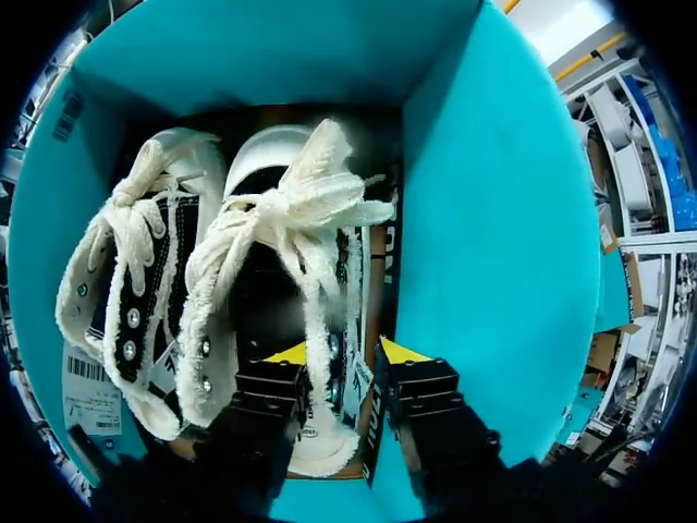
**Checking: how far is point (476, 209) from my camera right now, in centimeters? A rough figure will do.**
9 centimeters

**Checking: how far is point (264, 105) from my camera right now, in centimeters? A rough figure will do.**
17 centimeters

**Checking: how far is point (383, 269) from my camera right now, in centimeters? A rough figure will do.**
18 centimeters

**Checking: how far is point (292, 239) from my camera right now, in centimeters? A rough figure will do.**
9 centimeters

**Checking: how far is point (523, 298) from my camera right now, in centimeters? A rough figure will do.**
6 centimeters

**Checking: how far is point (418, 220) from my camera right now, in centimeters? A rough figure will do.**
14 centimeters

